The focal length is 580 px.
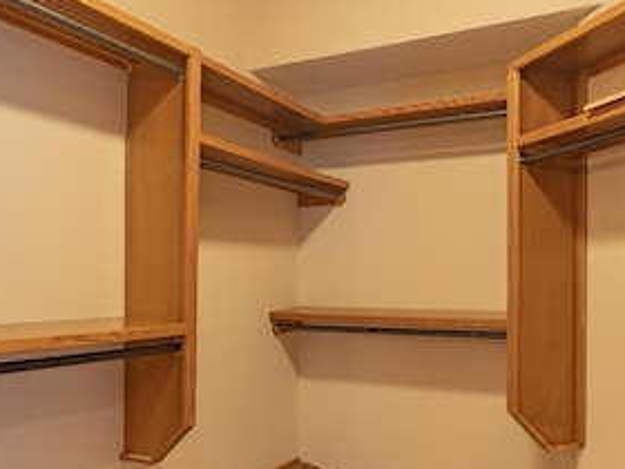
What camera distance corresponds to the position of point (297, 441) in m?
3.01

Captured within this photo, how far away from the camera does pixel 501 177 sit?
8.72 ft

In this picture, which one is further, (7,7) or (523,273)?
(523,273)

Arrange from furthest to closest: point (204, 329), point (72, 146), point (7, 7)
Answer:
point (204, 329), point (72, 146), point (7, 7)

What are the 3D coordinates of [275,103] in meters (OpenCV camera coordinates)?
(-0.16, -0.53, 2.53)

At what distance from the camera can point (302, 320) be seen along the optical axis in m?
2.75

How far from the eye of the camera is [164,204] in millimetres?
1983

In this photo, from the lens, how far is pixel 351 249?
2.97m

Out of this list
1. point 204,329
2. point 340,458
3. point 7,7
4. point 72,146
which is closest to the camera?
point 7,7

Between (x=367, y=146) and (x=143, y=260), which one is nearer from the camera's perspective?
(x=143, y=260)

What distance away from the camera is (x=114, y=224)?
80.7 inches

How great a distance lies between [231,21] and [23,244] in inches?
60.2

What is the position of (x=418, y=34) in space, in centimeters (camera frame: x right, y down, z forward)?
(44, -81, 253)

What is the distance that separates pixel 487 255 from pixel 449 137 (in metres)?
0.58

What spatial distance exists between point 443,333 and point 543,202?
2.42 feet

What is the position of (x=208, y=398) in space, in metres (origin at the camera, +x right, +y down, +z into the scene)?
(-0.45, 0.72, 2.47)

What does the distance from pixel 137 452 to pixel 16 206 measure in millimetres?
913

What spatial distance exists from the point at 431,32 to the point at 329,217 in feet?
3.28

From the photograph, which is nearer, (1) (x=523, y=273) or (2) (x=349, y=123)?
(1) (x=523, y=273)

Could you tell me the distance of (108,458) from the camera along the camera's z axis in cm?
197

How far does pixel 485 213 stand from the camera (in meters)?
2.69

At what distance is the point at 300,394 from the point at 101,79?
5.96 feet

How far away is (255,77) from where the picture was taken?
295cm
